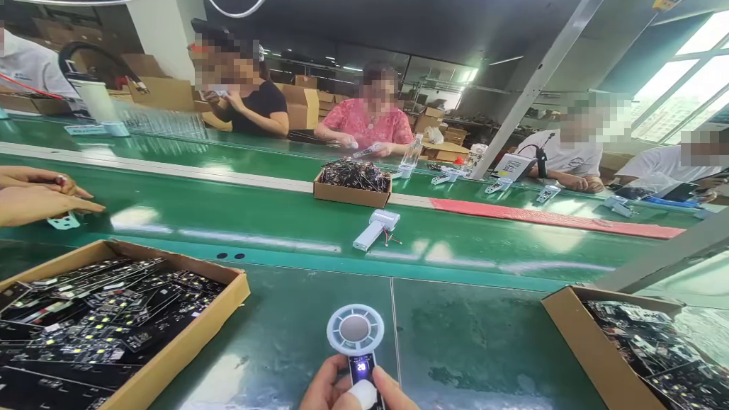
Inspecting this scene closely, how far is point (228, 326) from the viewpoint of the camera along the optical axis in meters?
0.276

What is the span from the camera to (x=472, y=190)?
3.890ft

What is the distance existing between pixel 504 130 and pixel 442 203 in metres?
0.506

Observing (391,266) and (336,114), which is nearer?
(391,266)

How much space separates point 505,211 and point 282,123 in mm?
1192

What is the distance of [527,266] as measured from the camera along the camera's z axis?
488mm

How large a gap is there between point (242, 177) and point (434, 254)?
60.2 cm

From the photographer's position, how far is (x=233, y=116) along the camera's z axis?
138.5 centimetres

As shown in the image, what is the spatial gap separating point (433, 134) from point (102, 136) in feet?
10.796

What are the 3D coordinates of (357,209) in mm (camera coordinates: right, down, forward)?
(-20, 20, 638)

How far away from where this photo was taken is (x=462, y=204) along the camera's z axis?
74.6cm

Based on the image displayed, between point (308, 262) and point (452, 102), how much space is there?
8.784 meters

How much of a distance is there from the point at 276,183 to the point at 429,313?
0.562 meters

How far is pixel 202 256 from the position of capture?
371 mm

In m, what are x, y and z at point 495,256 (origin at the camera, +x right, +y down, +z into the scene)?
(0.301, 0.160, 0.501)

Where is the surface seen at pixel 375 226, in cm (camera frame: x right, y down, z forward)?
(2.5, 6.3, 49.2)

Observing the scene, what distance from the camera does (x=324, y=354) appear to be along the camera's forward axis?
26.2cm

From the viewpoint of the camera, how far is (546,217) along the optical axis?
2.468 ft

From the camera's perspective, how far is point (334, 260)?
1.361 feet
